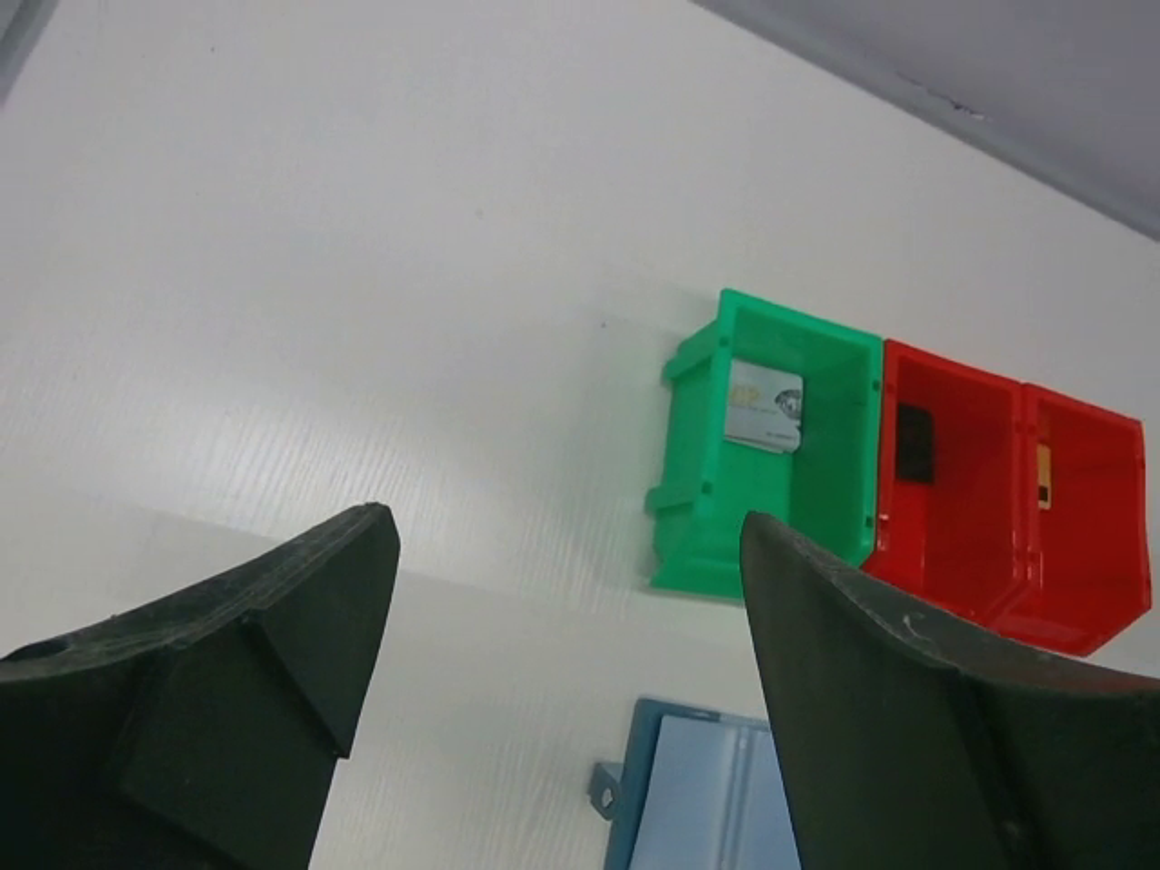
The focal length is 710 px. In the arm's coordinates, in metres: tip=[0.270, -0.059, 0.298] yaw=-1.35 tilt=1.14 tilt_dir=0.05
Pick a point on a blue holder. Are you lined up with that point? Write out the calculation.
Blue holder: pixel (695, 798)
Going straight down, the gripper lands at: (421, 570)
Error right in the picture ≈ 0.172 m
Error up in the picture ≈ -0.136 m
Picture right, in the arm's axes = (cos(yaw), sin(yaw)) = (cos(-1.35), sin(-1.35)) = (0.219, -0.976)
Picture up, in the arm's axes = (-sin(yaw), cos(yaw)) = (0.976, 0.219)
Move = error right × picture right + error up × picture up = 0.172 × (0.219, -0.976) + (-0.136) × (0.976, 0.219) = (-0.095, -0.198) m
New position = tip + move = (0.270, -0.059) + (-0.095, -0.198) = (0.175, -0.257) m
Length of the move = √((-0.095)² + (-0.198)²) = 0.220 m
Lined up (within 0.02 m)? 0.220 ≥ 0.02, so no
